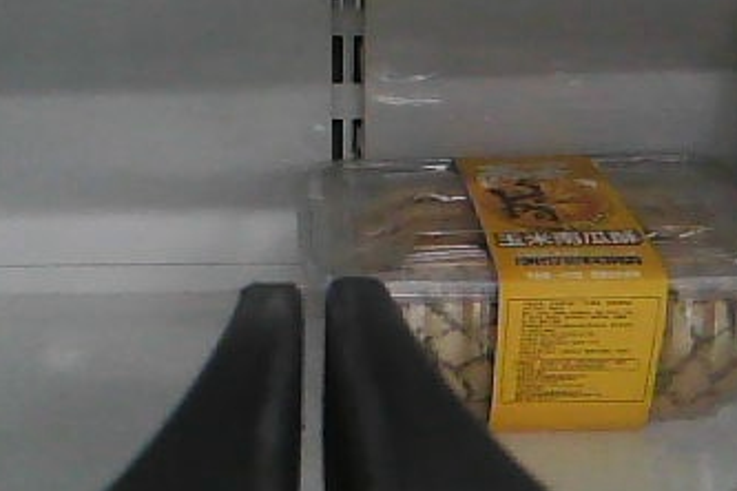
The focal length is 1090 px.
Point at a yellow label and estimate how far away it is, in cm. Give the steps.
Position in the image: (580, 268)
Opposite edges: (502, 298), (666, 278)
Size in pixels = sqrt((666 - 502)**2 + (298 - 278)**2) = 165 px
Physical size ~ 7.1 cm
Distance = focal length * physical size / size in pixels = 1090 * 7.1 / 165 = 46.9 cm
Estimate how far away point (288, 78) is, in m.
0.62
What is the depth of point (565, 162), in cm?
60.3
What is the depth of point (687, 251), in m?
0.50
